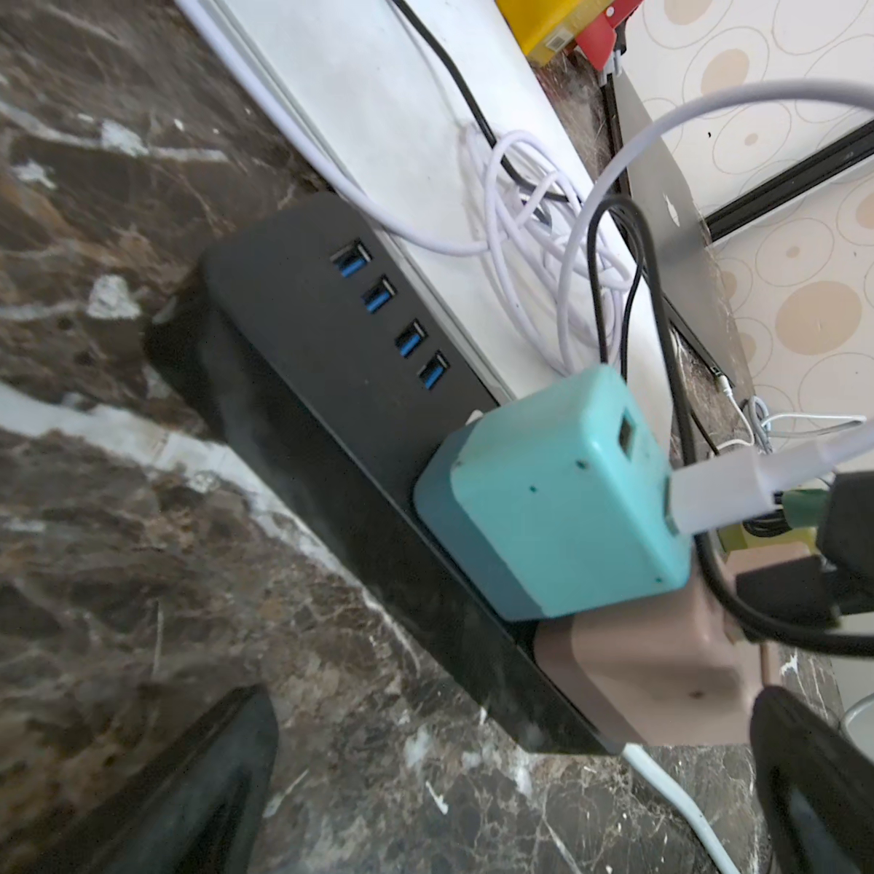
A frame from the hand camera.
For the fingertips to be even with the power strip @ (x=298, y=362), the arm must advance 1.2 inches.
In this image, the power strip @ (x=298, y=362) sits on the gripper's left.
